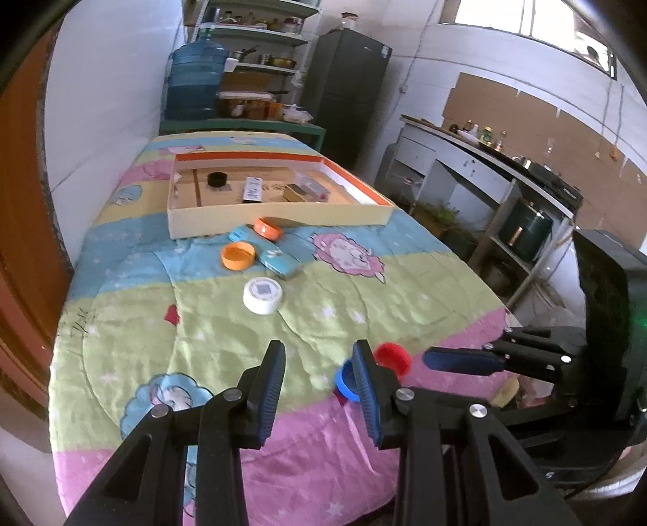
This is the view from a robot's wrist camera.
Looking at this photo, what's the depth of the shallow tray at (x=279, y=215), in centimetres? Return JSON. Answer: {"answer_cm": 26.6}
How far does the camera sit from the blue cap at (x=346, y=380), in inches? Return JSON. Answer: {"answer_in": 5.9}
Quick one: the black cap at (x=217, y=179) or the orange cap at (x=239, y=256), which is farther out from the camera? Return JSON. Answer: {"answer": "black cap"}
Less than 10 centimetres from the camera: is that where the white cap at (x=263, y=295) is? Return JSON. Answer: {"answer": false}
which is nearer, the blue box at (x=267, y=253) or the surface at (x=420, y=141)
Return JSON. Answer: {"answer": "blue box at (x=267, y=253)"}
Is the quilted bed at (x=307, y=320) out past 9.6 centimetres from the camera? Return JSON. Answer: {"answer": true}
